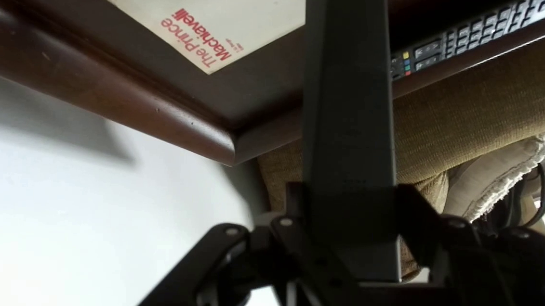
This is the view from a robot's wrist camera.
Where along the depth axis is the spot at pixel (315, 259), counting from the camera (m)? Approx. 0.096 m.
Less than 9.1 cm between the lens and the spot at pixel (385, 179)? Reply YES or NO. NO.
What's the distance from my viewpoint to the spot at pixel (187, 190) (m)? Approx. 0.532 m.
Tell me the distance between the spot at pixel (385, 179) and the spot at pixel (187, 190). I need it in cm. Approx. 42.0 cm.
